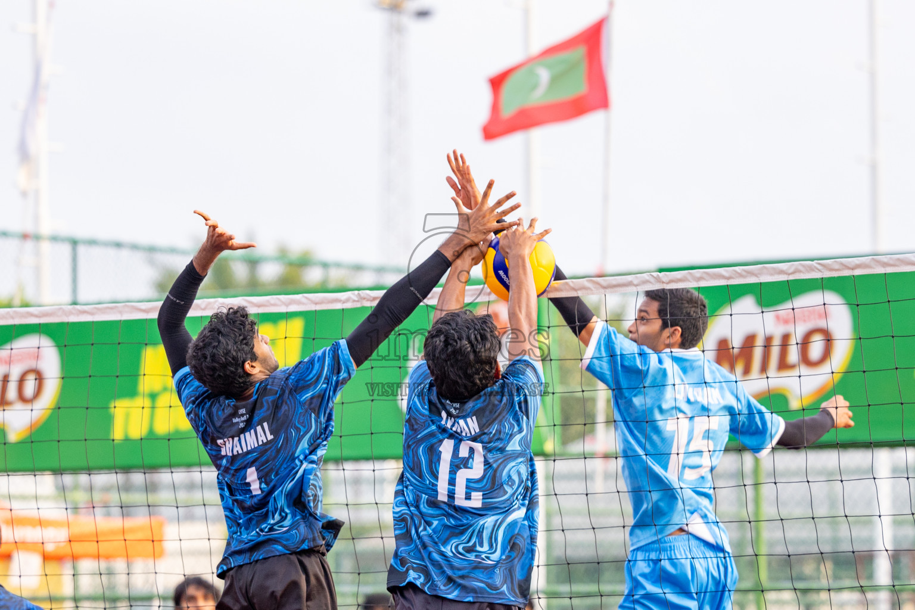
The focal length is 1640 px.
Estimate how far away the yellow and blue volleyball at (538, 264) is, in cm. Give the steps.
Endpoints: (481, 268), (555, 268)
Real span ≈ 34.1 cm
Span in pixels = 555 - 481 = 74 px
Distance = focal length × real span / span in pixels = 1640 × 34.1 / 74 = 755.7 cm
